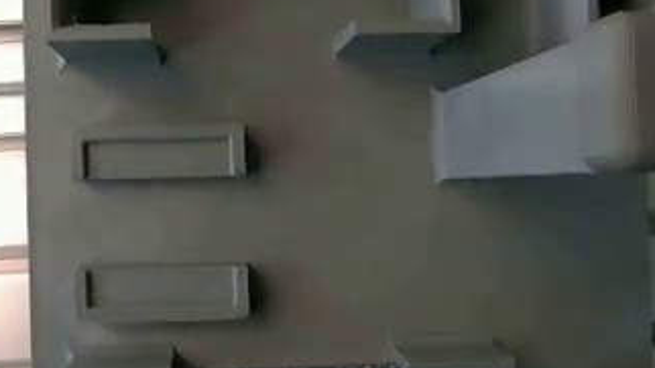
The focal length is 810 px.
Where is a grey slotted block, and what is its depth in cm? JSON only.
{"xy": [605, 102], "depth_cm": 14.8}
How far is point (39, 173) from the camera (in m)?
0.278
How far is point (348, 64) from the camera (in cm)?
28.1
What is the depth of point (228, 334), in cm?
27.8
